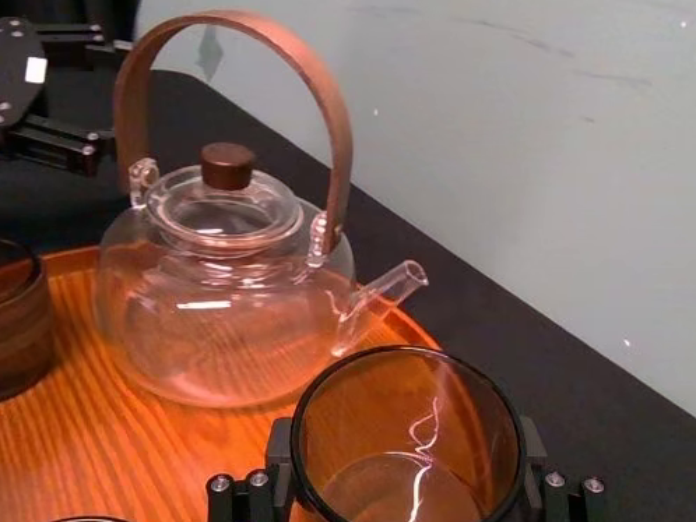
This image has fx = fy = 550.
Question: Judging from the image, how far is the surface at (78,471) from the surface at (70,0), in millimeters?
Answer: 812 mm

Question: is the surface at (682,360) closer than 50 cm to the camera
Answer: yes

